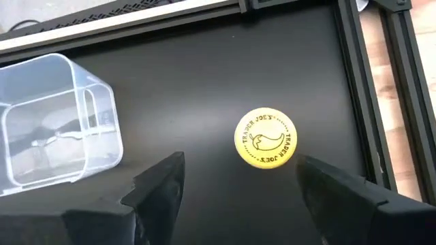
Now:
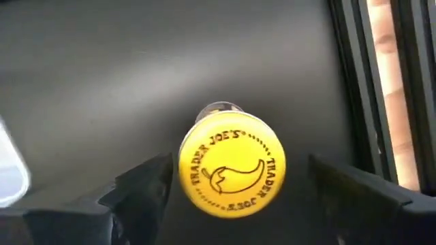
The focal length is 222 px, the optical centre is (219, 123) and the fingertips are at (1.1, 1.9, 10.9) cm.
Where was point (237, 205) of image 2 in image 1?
[266, 158]
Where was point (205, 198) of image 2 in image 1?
[248, 151]
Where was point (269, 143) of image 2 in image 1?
[288, 125]
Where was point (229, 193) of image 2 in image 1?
[262, 150]
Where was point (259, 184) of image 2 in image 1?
[280, 147]
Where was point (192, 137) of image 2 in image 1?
[245, 118]
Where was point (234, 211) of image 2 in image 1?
[264, 162]
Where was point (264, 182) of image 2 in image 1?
[283, 147]
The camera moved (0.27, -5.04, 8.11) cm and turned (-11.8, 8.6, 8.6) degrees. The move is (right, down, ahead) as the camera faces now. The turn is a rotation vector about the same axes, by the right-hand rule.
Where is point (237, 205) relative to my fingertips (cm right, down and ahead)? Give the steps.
Same point in image 1: (266, 158)
Lens distortion: small
With the camera's turn undone = (266, 158) rotated by (11.8, -8.6, -8.6) degrees = (233, 107)
Shift in y = 107 − 205 = -98 px
Pixels from centre = 107 − 123 = -16 px
Depth = (focal length × move down − pixels from centre × move ahead) ÷ shift = (222 × (-5.04) − (-16) × 8.11) ÷ (-98) = (-1118.88 − (-129.76)) ÷ (-98) = -989.12 ÷ (-98) = 10.1 cm
Right of the camera = (x − centre x) × depth ÷ focal length = (237 − 219) × 10.1 ÷ 222 = 0.8 cm
Down from the camera = (y − centre y) × depth ÷ focal length = (205 − 123) × 10.1 ÷ 222 = 3.7 cm
Offset = (right, down, depth) − fingertips = (0.8, 3.7, 10.1) − (1.1, 1.9, 10.9) = (-0.3, 1.8, -0.8) cm
Between the fingers? maybe
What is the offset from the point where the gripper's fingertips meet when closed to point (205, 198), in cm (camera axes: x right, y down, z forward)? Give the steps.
Same point in image 1: (248, 151)
Lens distortion: small
With the camera's turn undone = (248, 151) rotated by (11.8, -8.6, -8.6) degrees = (215, 103)
Shift in y = 103 − 198 = -95 px
Pixels from centre = 103 − 123 = -20 px
Depth = (focal length × move down − pixels from centre × move ahead) ÷ shift = (222 × (-5.04) − (-20) × 8.11) ÷ (-95) = (-1118.88 − (-162.2)) ÷ (-95) = -956.68 ÷ (-95) = 10.1 cm
Right of the camera = (x − centre x) × depth ÷ focal length = (205 − 219) × 10.1 ÷ 222 = -0.6 cm
Down from the camera = (y − centre y) × depth ÷ focal length = (198 − 123) × 10.1 ÷ 222 = 3.4 cm
Offset = (right, down, depth) − fingertips = (-0.6, 3.4, 10.1) − (1.1, 1.9, 10.9) = (-1.7, 1.5, -0.8) cm
Between the fingers? maybe
